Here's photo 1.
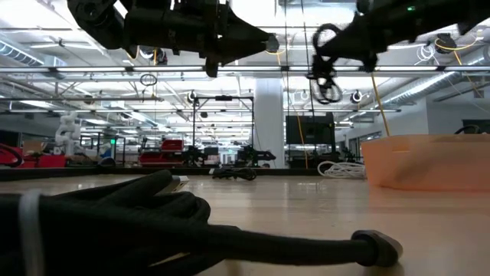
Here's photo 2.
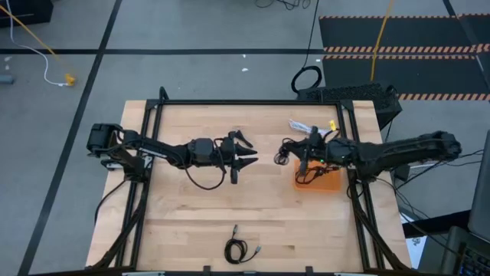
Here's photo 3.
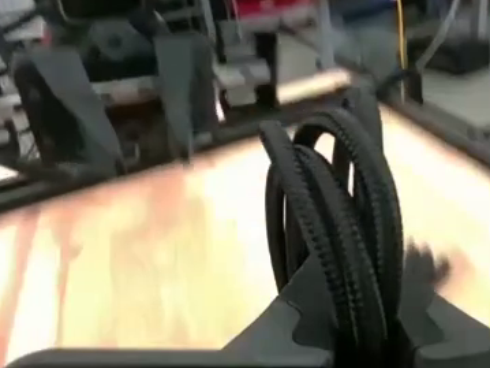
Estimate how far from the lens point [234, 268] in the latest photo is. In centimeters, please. 44.3 cm.
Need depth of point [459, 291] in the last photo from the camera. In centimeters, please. 35.9 cm.
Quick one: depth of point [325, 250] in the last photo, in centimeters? 7.6 cm.
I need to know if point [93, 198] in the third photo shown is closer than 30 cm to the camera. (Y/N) N.
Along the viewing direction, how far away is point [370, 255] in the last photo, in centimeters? 7.7 cm.
